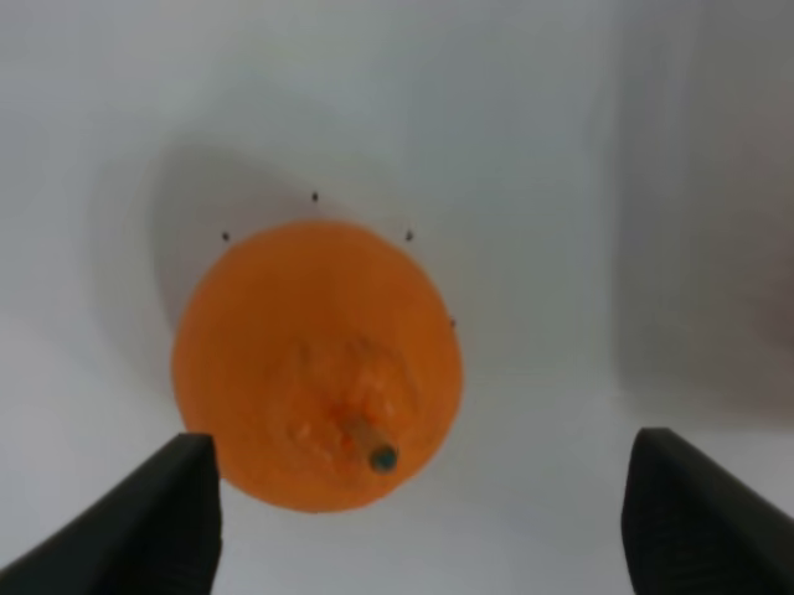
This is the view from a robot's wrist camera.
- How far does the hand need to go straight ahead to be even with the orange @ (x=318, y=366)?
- 0.052 m.
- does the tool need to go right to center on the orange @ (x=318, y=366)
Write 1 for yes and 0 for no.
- 0
